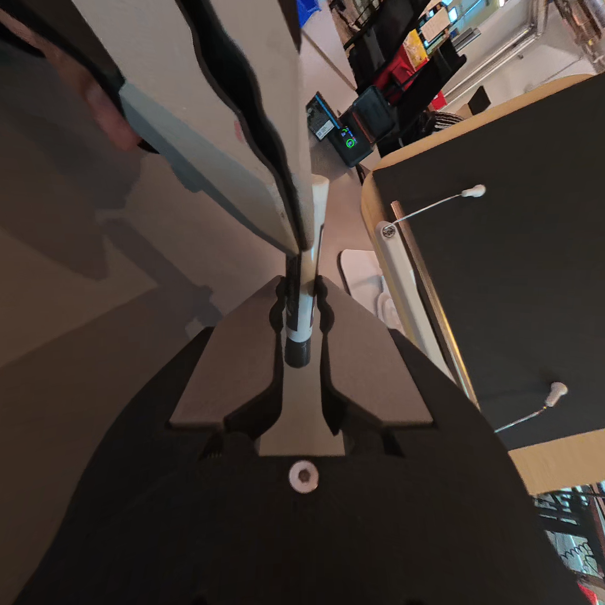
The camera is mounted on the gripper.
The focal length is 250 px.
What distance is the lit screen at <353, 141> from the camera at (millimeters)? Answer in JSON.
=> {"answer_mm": 424}
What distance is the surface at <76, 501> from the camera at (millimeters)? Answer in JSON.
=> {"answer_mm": 50}
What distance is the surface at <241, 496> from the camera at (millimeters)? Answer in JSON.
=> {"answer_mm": 47}
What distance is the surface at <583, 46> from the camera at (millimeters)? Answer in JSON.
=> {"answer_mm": 4168}
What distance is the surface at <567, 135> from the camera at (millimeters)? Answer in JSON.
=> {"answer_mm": 222}
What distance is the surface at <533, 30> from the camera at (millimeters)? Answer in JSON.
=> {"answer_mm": 4789}
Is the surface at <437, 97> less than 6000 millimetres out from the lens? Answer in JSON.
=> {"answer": true}
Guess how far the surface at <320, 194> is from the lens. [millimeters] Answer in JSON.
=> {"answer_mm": 107}
